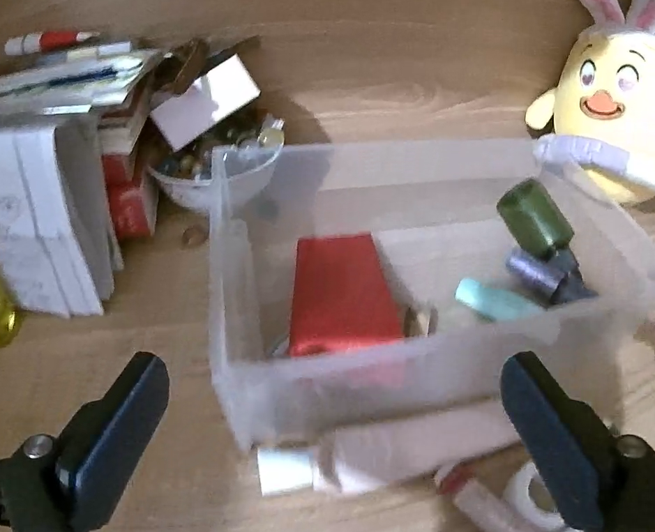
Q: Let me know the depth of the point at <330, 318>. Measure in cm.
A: 21.9 cm
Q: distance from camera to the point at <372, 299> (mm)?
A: 236 mm
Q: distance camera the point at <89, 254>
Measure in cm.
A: 23.2 cm
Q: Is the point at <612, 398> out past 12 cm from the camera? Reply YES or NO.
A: YES
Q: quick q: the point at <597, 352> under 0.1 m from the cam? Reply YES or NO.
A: NO
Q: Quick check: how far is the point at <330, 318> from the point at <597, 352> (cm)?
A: 17.5 cm
